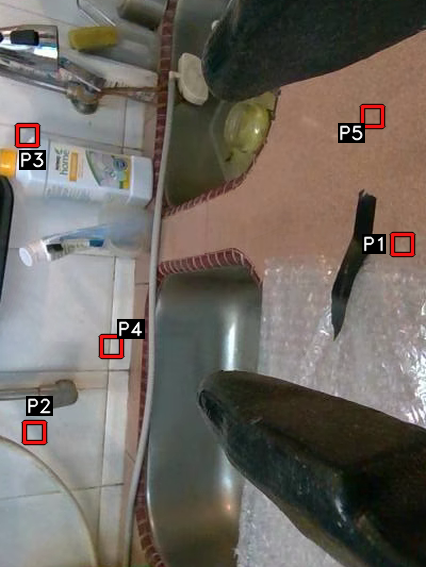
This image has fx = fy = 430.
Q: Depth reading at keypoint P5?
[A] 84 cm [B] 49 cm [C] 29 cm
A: C
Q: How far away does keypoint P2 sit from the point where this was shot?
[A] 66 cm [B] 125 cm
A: A
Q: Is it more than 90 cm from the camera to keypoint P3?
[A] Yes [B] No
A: B
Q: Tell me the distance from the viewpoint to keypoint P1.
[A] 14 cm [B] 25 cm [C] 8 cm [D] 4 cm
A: B
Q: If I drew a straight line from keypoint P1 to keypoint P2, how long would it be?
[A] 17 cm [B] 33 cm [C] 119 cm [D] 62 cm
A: D
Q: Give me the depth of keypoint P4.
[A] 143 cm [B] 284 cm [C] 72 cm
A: C
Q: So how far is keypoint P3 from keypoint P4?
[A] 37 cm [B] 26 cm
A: A
